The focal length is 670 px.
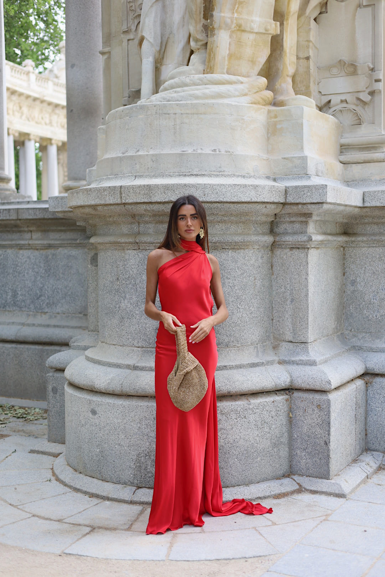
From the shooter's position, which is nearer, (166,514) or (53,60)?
(166,514)

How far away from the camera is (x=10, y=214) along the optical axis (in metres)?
6.73

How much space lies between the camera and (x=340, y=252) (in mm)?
5215

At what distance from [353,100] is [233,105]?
4.06ft

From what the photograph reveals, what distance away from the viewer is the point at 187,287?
12.7 ft

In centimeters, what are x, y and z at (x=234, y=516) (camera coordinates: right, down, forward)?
(25, 136, 402)

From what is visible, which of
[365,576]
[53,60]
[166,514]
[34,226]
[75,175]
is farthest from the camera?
[53,60]

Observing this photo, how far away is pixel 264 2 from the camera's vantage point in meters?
4.85

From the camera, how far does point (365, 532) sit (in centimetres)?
377

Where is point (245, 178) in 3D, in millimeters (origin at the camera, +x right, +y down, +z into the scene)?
(357, -741, 4543)

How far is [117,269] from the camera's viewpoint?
466cm

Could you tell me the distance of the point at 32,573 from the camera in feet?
11.0

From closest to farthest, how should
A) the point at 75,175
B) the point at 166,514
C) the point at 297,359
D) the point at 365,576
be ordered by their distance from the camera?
1. the point at 365,576
2. the point at 166,514
3. the point at 297,359
4. the point at 75,175

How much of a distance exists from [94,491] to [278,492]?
120cm

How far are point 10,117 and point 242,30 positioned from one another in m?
27.2

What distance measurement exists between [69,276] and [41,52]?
22.7 meters

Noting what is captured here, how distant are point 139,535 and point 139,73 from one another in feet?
12.5

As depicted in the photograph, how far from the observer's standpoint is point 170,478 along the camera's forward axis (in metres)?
3.87

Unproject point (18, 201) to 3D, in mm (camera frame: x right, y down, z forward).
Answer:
(-1954, -974, 7562)

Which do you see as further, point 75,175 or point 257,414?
point 75,175

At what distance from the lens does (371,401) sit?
16.8 feet

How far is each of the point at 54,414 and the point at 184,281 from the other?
7.48 ft

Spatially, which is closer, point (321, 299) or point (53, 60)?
point (321, 299)
